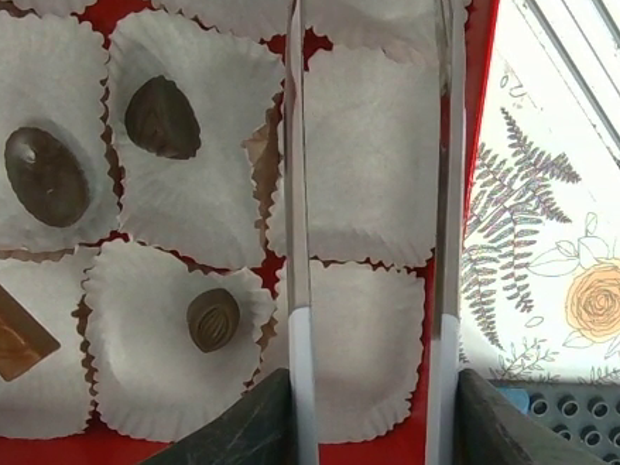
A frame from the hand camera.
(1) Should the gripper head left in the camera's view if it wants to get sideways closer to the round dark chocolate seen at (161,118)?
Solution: Yes.
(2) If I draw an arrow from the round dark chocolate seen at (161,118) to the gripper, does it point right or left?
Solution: Right.
